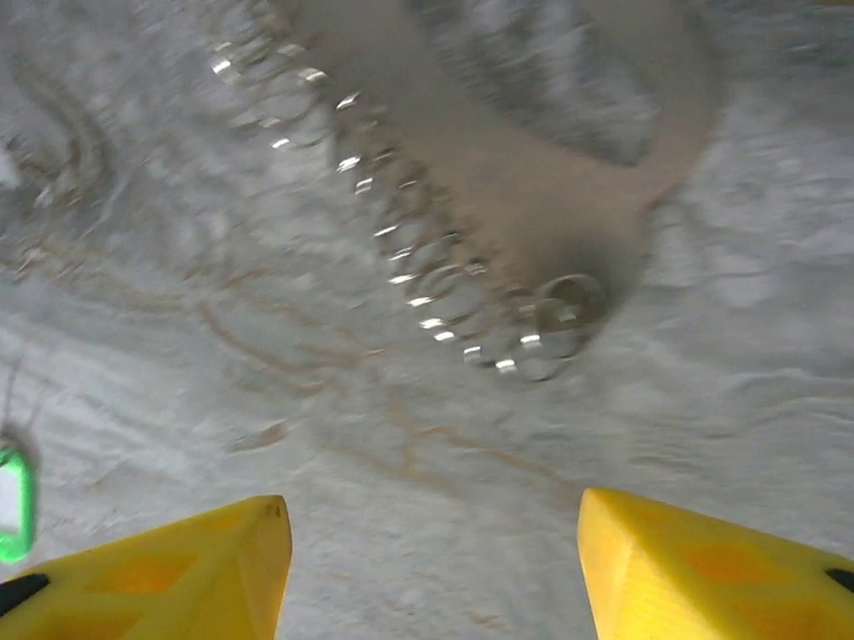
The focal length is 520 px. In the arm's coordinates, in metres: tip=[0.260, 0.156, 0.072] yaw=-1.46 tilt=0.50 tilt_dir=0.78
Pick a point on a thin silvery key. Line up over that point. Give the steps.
Thin silvery key: at (509, 232)
Where the gripper would land: (499, 434)
Gap right in the picture ≈ 0.003 m
Gap up in the picture ≈ 0.057 m
Picture right, in the arm's axes = (cos(yaw), sin(yaw)) = (cos(-1.46), sin(-1.46)) = (0.111, -0.994)
Picture up, in the arm's axes = (-sin(yaw), cos(yaw)) = (0.994, 0.111)
Move = gap right * picture right + gap up * picture up = 0.003 * (0.111, -0.994) + 0.057 * (0.994, 0.111) = (0.057, 0.003) m
Target = tip + move = (0.260, 0.156) + (0.057, 0.003) = (0.317, 0.159) m
Length of the move = sqrt(0.057^2 + 0.003^2) = 0.057 m
Lined up before the move (within 0.02 m)? 0.057 >= 0.02, so no
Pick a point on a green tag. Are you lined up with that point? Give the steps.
Green tag: at (16, 472)
Where the gripper would land: (499, 434)
Gap right in the picture ≈ -0.196 m
Gap up in the picture ≈ -0.027 m
Picture right, in the arm's axes = (cos(yaw), sin(yaw)) = (cos(-1.46), sin(-1.46)) = (0.111, -0.994)
Picture up, in the arm's axes = (-sin(yaw), cos(yaw)) = (0.994, 0.111)
Move = gap right * picture right + gap up * picture up = -0.196 * (0.111, -0.994) + (-0.027) * (0.994, 0.111) = (-0.049, 0.192) m
Target = tip + move = (0.260, 0.156) + (-0.049, 0.192) = (0.211, 0.348) m
Length of the move = sqrt((-0.049)^2 + 0.192^2) = 0.198 m
Lined up (within 0.02 m)? 0.198 >= 0.02, so no
